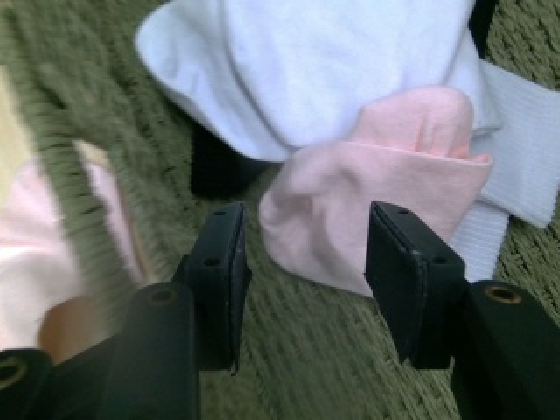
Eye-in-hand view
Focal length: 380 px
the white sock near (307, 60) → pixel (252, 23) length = 2.9 cm.
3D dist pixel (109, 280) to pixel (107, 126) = 6.9 cm.
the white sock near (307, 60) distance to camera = 17.5 cm.
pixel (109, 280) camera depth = 9.7 cm.
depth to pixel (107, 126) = 14.1 cm.
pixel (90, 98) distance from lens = 13.9 cm.
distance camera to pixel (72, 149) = 10.5 cm.
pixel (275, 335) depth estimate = 20.6 cm.
